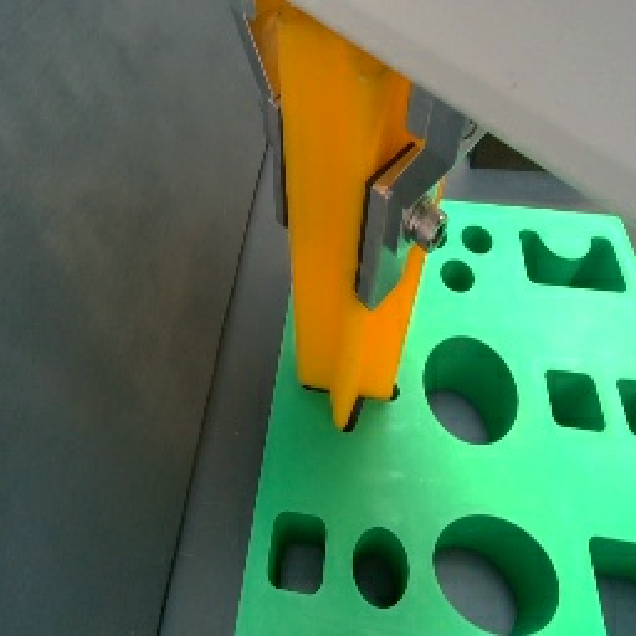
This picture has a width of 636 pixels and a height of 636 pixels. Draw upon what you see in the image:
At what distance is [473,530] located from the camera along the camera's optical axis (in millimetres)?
202

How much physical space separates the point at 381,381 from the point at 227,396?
0.130 meters

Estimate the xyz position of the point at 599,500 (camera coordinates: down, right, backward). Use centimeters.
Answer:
(6.7, 14.4, -19.1)

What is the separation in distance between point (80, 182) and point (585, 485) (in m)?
0.317

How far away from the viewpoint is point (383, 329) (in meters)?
0.169

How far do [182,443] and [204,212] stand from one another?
0.463ft

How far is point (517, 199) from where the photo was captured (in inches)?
14.25

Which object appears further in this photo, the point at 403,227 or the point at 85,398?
the point at 85,398

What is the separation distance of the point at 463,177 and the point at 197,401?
292mm

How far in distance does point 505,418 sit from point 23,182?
0.299 meters

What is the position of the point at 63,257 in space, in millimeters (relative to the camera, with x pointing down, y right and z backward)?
(-28, -145, -226)

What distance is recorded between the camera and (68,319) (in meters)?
0.219

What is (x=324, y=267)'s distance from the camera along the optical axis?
0.147 metres

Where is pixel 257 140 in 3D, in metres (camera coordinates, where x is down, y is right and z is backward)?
(-0.137, -0.054, -0.392)

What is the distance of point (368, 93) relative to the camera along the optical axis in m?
0.103

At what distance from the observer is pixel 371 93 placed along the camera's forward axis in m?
0.103

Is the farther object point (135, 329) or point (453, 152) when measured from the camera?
point (135, 329)

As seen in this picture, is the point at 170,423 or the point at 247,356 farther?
the point at 247,356

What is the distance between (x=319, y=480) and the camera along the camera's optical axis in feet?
0.664

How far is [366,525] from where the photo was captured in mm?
191

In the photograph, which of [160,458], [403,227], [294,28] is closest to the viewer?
[294,28]

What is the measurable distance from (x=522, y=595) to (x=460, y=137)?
19.3 centimetres

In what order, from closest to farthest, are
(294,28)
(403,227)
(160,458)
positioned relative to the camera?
(294,28)
(403,227)
(160,458)
